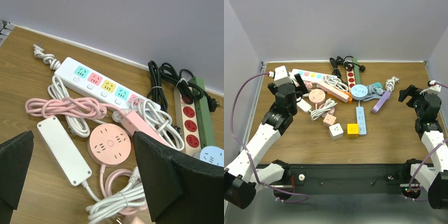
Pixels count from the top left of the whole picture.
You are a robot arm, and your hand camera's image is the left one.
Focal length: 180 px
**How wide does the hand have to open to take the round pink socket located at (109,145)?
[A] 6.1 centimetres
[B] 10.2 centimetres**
B

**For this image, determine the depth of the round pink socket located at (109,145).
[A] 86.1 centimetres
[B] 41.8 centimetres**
B

